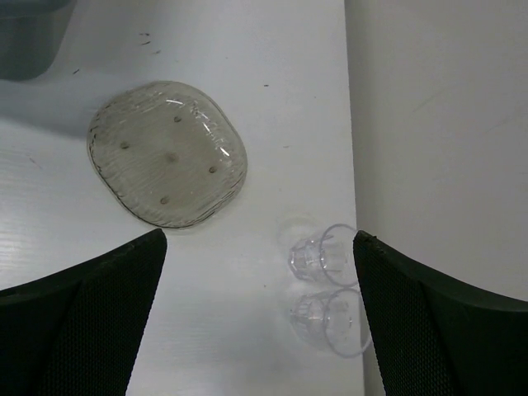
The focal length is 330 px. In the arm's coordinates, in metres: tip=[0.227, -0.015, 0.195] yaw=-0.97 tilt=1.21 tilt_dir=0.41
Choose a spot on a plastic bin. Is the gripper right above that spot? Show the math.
Plastic bin: pixel (34, 25)
Going straight down, the gripper lands at: (177, 266)
Gap right in the image: about -0.125 m
Gap up in the image: about 0.144 m
Image right, in the arm's axes = (cos(yaw), sin(yaw)) = (cos(-0.97), sin(-0.97)) = (0.565, -0.825)
Image up, in the arm's axes = (-sin(yaw), cos(yaw)) = (0.825, 0.565)
Move = gap right * image right + gap up * image up = -0.125 * (0.565, -0.825) + 0.144 * (0.825, 0.565) = (0.048, 0.184) m
Goal = tip + move = (0.227, -0.015) + (0.048, 0.184) = (0.275, 0.169) m
Length of the move = sqrt(0.048^2 + 0.184^2) = 0.190 m
Lined up (within 0.02 m)? 0.190 >= 0.02, so no
